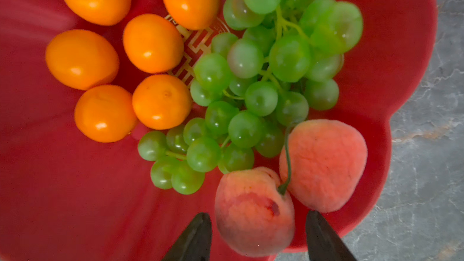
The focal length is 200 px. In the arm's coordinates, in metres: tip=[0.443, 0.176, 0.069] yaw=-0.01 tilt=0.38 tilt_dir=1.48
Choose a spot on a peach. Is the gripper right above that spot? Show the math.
Peach: pixel (254, 213)
Spot straight below the gripper: (255, 222)
Gap right in the image ~ 0.000 m
Gap up in the image ~ 0.009 m
Image right, in the arm's axes = (cos(yaw), sin(yaw)) = (cos(-0.01), sin(-0.01)) = (1.000, -0.010)
Image up, in the arm's axes = (-sin(yaw), cos(yaw)) = (0.010, 1.000)
Move = gap right * image right + gap up * image up = 0.000 * (1.000, -0.010) + 0.009 * (0.010, 1.000) = (0.000, 0.009) m
Target = tip + move = (0.443, 0.176) + (0.000, 0.009) = (0.443, 0.185) m
Distance to move = sqrt(0.000**2 + 0.009**2) = 0.009 m
Lined up (within 0.02 m)? 0.009 < 0.02, so yes
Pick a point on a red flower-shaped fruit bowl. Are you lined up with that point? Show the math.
Red flower-shaped fruit bowl: pixel (79, 219)
Spot straight below the gripper: (255, 222)
Gap right in the image ~ -0.100 m
Gap up in the image ~ -0.009 m
Image right, in the arm's axes = (cos(yaw), sin(yaw)) = (cos(-0.01), sin(-0.01)) = (1.000, -0.010)
Image up, in the arm's axes = (-sin(yaw), cos(yaw)) = (0.010, 1.000)
Move = gap right * image right + gap up * image up = -0.100 * (1.000, -0.010) + (-0.009) * (0.010, 1.000) = (-0.100, -0.008) m
Target = tip + move = (0.443, 0.176) + (-0.100, -0.008) = (0.343, 0.168) m
Distance to move = sqrt((-0.100)**2 + (-0.008)**2) = 0.100 m
Lined up (within 0.02 m)? 0.100 >= 0.02, so no
